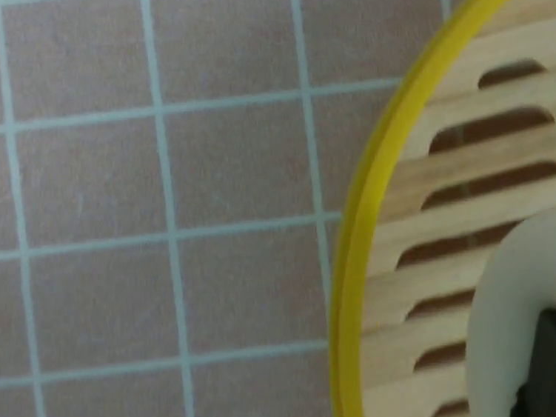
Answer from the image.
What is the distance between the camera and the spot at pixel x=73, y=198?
21.8cm.

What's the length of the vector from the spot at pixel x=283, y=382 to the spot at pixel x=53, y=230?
Estimated: 8.7cm.

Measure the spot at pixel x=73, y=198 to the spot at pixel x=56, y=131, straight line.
I get 2.2cm.

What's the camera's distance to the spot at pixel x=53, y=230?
Estimated at 21.9cm.

